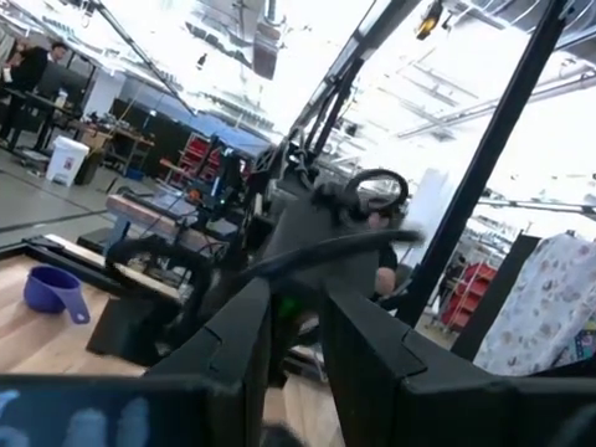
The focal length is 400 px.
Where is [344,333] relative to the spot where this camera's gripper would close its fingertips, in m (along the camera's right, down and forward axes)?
(0.009, 0.002, -0.027)

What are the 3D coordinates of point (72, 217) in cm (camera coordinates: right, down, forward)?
(-243.5, -6.0, 412.6)

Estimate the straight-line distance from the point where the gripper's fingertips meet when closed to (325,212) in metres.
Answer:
0.118

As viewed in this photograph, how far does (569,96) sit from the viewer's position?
11.475 ft

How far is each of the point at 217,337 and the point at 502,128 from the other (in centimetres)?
84.5

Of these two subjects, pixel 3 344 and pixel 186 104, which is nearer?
pixel 3 344

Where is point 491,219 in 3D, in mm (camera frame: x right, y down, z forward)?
(2426, -53, 5311)

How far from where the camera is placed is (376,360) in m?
0.067

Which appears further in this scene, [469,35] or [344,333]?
[469,35]

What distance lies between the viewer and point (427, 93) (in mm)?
4739

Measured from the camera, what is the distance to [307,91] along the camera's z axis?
5.331 meters

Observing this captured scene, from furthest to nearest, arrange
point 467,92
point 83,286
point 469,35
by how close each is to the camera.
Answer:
1. point 467,92
2. point 469,35
3. point 83,286

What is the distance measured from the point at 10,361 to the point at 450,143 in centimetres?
528.2

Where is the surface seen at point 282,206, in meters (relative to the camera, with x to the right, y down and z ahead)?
(-0.013, -0.013, 0.305)

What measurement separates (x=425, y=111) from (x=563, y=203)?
1876 millimetres

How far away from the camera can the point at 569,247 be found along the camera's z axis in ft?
10.349

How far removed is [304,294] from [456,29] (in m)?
3.989

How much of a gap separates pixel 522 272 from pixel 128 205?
321.7 centimetres

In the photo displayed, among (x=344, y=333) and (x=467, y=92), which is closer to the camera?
(x=344, y=333)

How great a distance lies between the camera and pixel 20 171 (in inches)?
189.28

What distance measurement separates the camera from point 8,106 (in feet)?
16.763

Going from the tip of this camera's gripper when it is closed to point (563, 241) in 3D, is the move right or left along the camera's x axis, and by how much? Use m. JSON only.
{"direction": "right", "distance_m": 2.022}

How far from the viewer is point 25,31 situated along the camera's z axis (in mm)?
4908

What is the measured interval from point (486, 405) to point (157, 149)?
579.6 centimetres

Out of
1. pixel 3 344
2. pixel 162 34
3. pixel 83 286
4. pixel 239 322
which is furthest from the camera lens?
pixel 162 34

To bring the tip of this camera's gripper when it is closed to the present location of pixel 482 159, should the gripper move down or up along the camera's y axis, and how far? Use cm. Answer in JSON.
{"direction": "up", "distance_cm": 14.0}

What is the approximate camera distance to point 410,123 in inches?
205.46
